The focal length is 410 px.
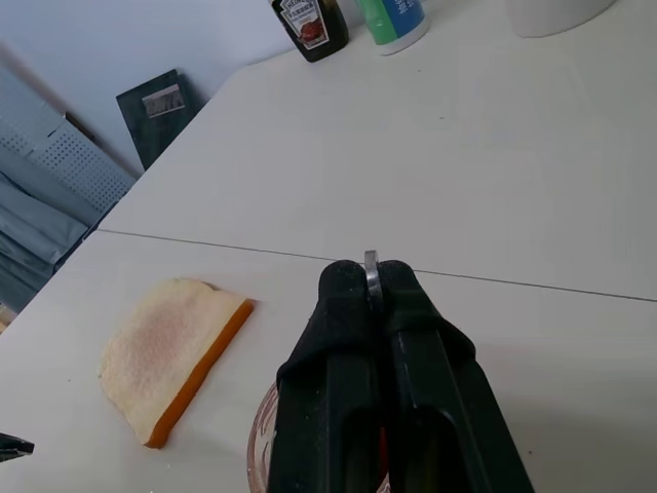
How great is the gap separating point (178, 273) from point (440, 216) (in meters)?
0.256

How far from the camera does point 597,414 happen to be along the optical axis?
15.1cm

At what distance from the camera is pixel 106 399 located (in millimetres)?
323

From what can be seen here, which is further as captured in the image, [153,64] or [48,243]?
[48,243]

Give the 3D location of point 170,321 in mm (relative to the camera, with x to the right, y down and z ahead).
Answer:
(-122, 60, 321)

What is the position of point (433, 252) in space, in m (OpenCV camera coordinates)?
(0.066, 0.003, 0.243)

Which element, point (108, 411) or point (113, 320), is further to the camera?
point (113, 320)

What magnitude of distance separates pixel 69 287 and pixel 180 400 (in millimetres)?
358

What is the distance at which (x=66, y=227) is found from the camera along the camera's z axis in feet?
4.268

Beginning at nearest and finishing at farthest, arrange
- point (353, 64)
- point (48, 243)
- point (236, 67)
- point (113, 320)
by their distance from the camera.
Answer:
point (113, 320) → point (353, 64) → point (236, 67) → point (48, 243)

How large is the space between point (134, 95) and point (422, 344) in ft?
3.721

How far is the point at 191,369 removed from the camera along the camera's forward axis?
27.3cm

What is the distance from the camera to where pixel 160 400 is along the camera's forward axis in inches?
10.59

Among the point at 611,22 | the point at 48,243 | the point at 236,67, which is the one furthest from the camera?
the point at 48,243

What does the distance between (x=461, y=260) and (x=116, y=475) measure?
0.259m

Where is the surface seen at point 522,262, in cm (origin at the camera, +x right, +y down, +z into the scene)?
(10.3, 0.8, 20.8)

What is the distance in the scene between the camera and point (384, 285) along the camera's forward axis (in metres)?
0.083

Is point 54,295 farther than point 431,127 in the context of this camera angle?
Yes

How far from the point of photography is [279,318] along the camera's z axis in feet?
0.901

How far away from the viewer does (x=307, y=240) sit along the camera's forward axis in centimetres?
31.3

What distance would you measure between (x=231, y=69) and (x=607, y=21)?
0.651 metres

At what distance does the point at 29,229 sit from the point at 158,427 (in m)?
1.303

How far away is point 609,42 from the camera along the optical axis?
27.9cm
